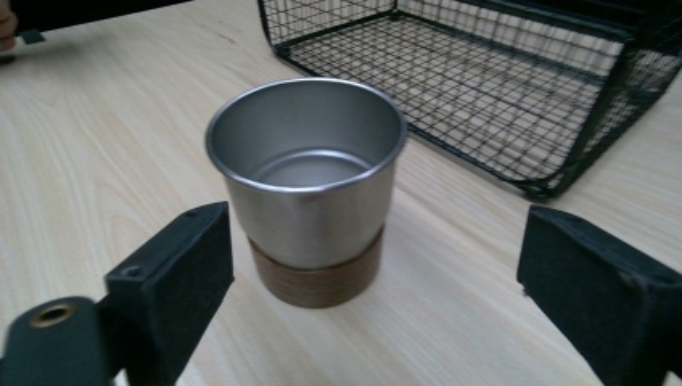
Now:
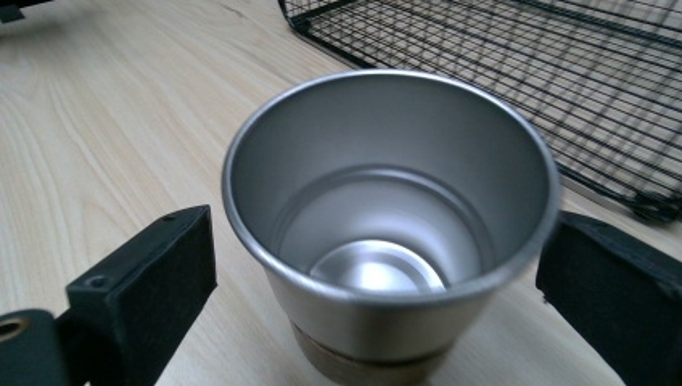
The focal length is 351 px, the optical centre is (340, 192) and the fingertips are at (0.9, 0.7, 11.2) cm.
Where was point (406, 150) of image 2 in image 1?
[336, 135]
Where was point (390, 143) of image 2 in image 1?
[325, 130]
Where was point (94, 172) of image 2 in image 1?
[106, 162]
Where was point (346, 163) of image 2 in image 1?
[295, 145]
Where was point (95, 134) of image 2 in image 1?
[107, 133]
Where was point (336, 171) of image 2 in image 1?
[288, 150]
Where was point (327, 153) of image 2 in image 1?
[281, 137]
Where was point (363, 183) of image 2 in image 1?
[308, 160]
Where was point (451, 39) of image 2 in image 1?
[401, 66]
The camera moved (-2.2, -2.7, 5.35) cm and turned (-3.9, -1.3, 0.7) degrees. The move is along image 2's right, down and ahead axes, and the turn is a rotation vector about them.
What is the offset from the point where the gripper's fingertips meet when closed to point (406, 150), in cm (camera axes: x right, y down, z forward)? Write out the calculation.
Match in image 1: (336, 135)
Lens distortion: small
Without the rotation = (336, 135) rotated by (3.9, 1.3, -0.7) degrees = (343, 110)
Disparity in x = 343 − 406 = -63 px
Pixels from centre = 343 − 340 = 3 px
Depth = (focal length × move right − pixels from centre × move ahead) ÷ disparity = (351 × (-2.2) − 3 × 5.35) ÷ (-63) = (-772.2 − 16.05) ÷ (-63) = -788.25 ÷ (-63) = 12.5 cm
Right of the camera = (x − centre x) × depth ÷ focal length = (406 − 340) × 12.5 ÷ 351 = 2.4 cm
Down from the camera = (y − centre y) × depth ÷ focal length = (150 − 192) × 12.5 ÷ 351 = -1.5 cm
Offset = (right, down, depth) − fingertips = (2.4, -1.5, 12.5) − (0.9, 0.7, 11.2) = (1.5, -2.2, 1.3) cm
Would the fingertips close on that exact spot? no
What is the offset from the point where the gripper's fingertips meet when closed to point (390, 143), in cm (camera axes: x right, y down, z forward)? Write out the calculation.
Match in image 1: (325, 130)
Lens distortion: small
Without the rotation = (325, 130) rotated by (3.9, 1.3, -0.7) degrees = (332, 105)
Disparity in x = 332 − 390 = -58 px
Pixels from centre = 332 − 340 = -8 px
Depth = (focal length × move right − pixels from centre × move ahead) ÷ disparity = (351 × (-2.2) − (-8) × 5.35) ÷ (-58) = (-772.2 − (-42.8)) ÷ (-58) = -729.4 ÷ (-58) = 12.6 cm
Right of the camera = (x − centre x) × depth ÷ focal length = (390 − 340) × 12.6 ÷ 351 = 1.8 cm
Down from the camera = (y − centre y) × depth ÷ focal length = (143 − 192) × 12.6 ÷ 351 = -1.8 cm
Offset = (right, down, depth) − fingertips = (1.8, -1.8, 12.6) − (0.9, 0.7, 11.2) = (0.9, -2.5, 1.4) cm
Would the fingertips close on that exact spot? no
